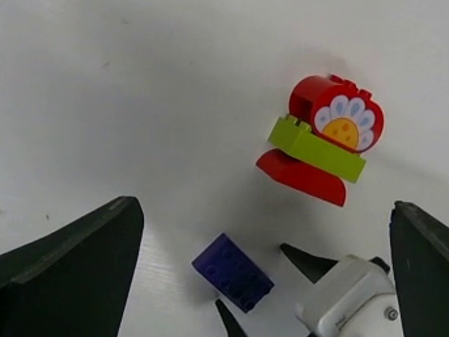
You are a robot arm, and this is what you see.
Input: If you stuck a marker halfway between the purple brick at (223, 265) and the lime green lego at (293, 135), which side of the marker would the lime green lego at (293, 135) be on, left or right? Return JSON.
Output: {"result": "right"}
Input: Would moving the gripper rightward in the image take it from the purple brick at (223, 265) toward the lime green lego at (293, 135)? Return JSON.
Output: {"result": "yes"}
